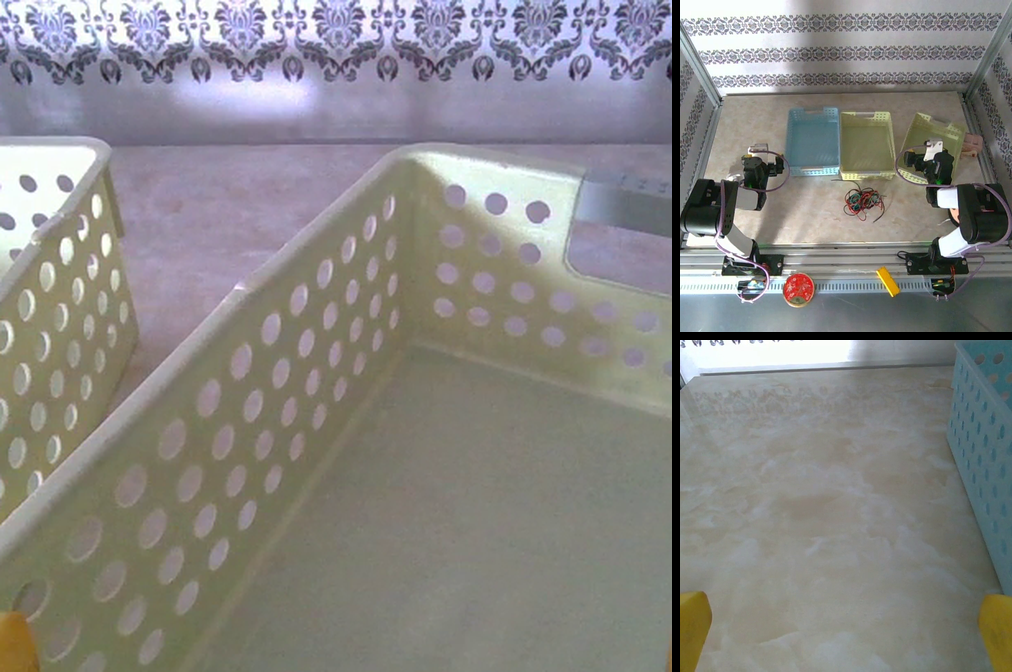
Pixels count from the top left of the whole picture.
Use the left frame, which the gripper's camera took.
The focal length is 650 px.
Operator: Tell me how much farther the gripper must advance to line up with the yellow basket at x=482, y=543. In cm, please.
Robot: 9.5
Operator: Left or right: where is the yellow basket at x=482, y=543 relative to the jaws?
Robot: right
